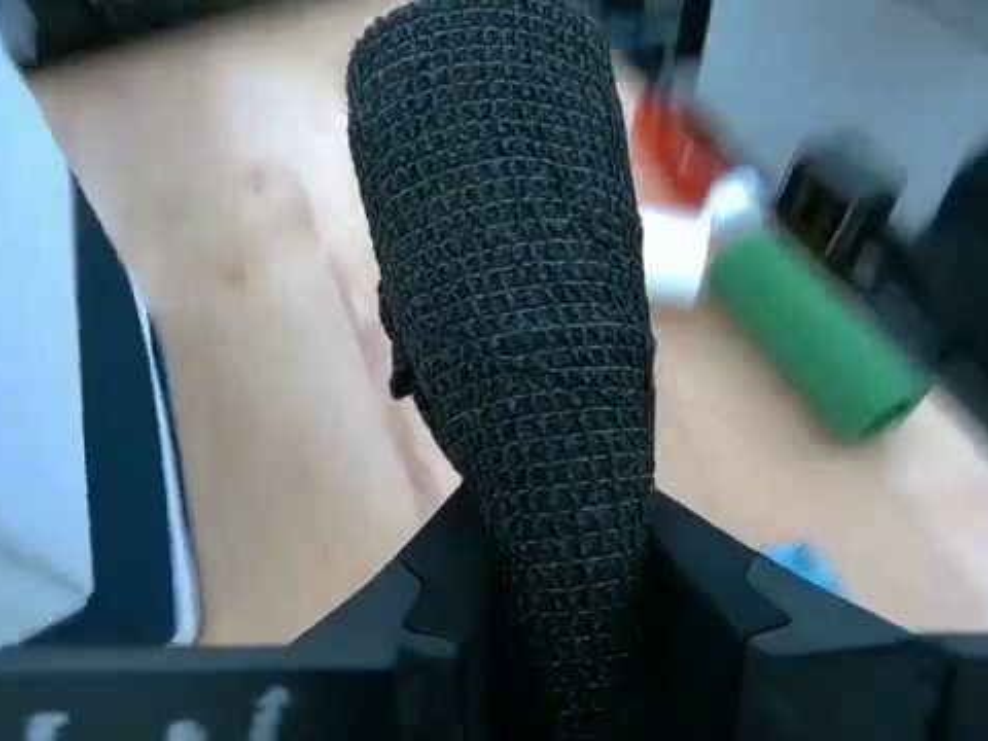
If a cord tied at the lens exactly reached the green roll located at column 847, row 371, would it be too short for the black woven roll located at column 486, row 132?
no
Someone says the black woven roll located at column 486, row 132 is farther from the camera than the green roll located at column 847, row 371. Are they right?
no
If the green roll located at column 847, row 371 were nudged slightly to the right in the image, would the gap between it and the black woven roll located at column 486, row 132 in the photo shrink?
no
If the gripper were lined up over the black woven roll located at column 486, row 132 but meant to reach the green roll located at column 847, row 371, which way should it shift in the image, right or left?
right
